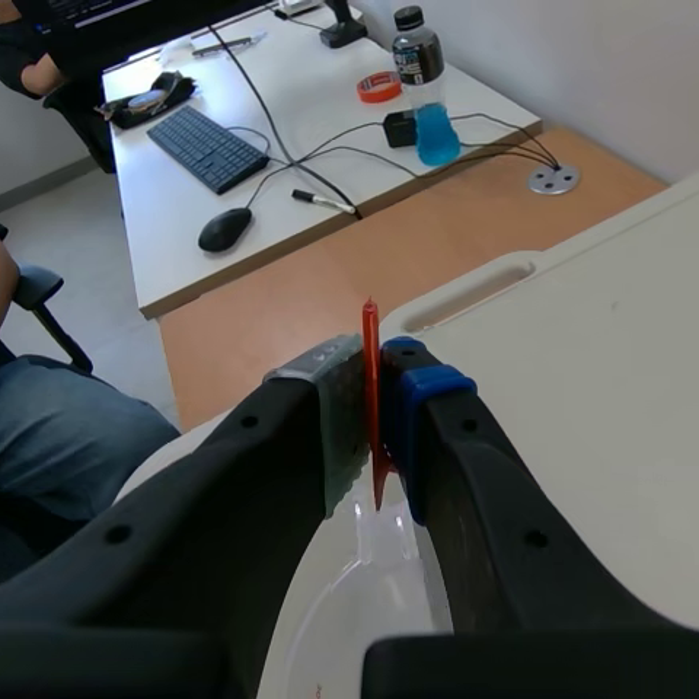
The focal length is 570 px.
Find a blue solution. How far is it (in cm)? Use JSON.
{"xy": [439, 141], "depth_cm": 89.4}
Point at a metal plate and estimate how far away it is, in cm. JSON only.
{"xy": [548, 181], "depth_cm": 83.3}
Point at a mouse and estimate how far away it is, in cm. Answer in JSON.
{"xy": [222, 233], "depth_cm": 87.6}
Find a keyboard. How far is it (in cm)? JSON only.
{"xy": [211, 153], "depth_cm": 107.3}
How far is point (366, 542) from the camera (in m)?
0.208
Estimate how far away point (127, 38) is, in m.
1.044
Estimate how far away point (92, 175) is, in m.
2.817
